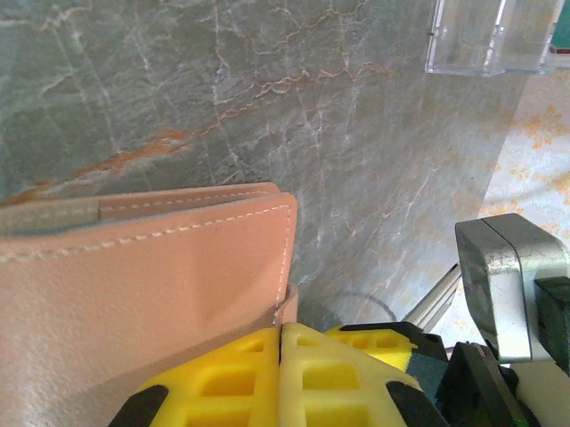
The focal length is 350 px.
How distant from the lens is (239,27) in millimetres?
90

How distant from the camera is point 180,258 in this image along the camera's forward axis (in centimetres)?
6.9

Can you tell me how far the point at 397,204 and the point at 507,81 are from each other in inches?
9.80

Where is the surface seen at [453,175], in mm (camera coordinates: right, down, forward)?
(160, -36, 322)

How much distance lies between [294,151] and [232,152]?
0.030m

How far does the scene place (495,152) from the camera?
45.6cm

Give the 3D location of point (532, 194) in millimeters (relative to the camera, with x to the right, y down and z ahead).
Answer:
(384, -31, 530)

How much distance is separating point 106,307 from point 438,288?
48.9 centimetres

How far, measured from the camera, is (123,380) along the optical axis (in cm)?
7.0

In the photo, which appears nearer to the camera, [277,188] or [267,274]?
[267,274]

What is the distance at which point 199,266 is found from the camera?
7.2cm

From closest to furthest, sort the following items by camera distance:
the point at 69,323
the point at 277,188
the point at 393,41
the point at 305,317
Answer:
1. the point at 69,323
2. the point at 277,188
3. the point at 393,41
4. the point at 305,317

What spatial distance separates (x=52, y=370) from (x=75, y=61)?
0.058m

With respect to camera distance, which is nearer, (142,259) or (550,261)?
(142,259)

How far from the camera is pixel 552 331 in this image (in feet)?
0.334

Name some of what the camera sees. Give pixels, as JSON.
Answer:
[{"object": "clear rack", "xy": [472, 44]}]

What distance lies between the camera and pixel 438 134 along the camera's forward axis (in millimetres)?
248

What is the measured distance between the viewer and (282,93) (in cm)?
11.1
